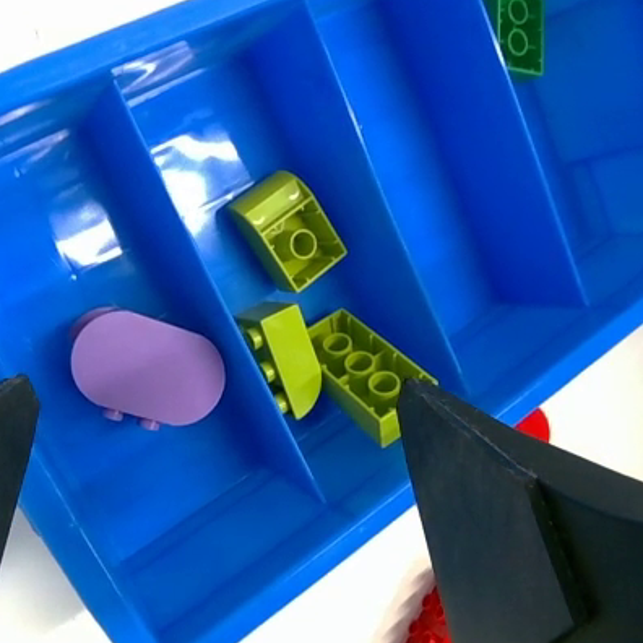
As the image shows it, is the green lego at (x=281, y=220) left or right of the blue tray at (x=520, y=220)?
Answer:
left
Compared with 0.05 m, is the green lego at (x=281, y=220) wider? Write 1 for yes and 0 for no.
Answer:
0
